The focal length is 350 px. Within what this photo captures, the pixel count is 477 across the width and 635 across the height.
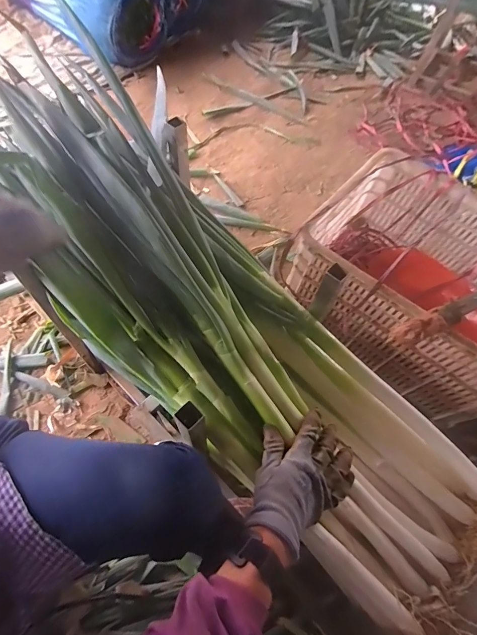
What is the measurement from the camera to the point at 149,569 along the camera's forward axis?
1.968 feet

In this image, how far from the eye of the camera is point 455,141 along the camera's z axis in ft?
4.33

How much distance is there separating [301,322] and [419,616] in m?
0.38

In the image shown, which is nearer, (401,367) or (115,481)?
(115,481)

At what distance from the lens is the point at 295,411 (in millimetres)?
466

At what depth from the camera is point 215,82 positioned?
4.640ft

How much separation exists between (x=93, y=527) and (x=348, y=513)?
0.31m

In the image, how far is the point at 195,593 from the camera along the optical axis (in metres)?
0.28

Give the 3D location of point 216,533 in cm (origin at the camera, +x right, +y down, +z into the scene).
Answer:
(-2.9, 25.1, 38.0)

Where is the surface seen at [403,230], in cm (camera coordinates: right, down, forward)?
(40.0, -20.6, 91.5)

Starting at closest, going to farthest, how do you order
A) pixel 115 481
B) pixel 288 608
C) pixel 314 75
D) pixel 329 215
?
pixel 115 481 → pixel 288 608 → pixel 329 215 → pixel 314 75

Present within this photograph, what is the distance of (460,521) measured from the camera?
486mm

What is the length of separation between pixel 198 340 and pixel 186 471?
16.9 centimetres

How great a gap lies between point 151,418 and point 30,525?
274 mm

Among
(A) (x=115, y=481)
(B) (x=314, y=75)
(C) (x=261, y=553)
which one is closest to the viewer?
(C) (x=261, y=553)

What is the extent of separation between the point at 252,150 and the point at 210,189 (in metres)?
0.23

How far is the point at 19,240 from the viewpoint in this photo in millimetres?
348

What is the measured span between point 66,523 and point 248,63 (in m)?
1.71

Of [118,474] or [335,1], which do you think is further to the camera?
[335,1]

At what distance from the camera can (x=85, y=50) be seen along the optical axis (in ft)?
4.61

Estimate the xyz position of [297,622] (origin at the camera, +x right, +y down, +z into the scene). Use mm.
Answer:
(99, 534, 579)

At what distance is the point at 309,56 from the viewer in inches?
60.44

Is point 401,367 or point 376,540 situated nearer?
point 376,540
